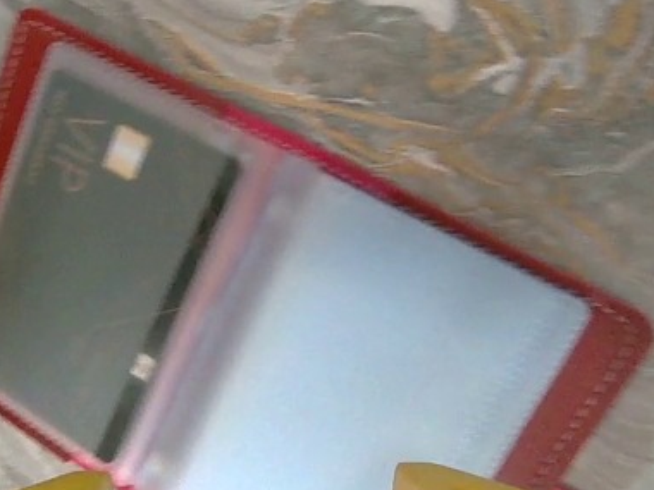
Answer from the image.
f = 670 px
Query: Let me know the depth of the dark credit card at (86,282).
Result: 6.7in
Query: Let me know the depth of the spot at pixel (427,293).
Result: 5.9in
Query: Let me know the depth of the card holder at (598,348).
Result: 5.7in
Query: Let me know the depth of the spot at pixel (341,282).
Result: 6.1in
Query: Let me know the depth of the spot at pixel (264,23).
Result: 5.9in
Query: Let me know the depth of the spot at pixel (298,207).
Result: 6.1in
